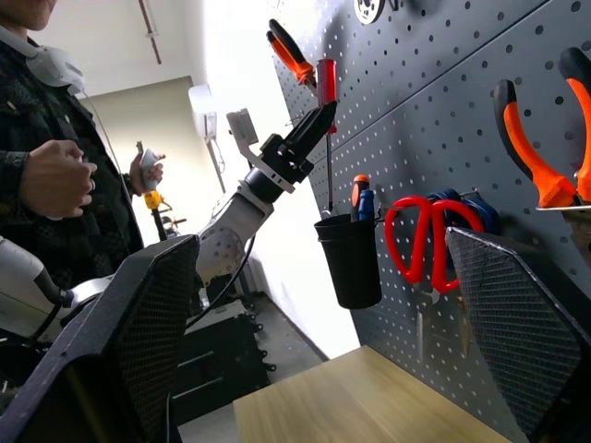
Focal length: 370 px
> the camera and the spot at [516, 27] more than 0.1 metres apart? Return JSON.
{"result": true}
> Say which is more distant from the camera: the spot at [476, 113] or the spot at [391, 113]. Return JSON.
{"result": "spot at [391, 113]"}
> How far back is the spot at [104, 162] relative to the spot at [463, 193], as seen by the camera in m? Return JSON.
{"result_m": 0.528}
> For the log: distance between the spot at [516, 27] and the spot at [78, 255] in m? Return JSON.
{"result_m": 0.858}
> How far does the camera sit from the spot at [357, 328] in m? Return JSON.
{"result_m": 0.781}
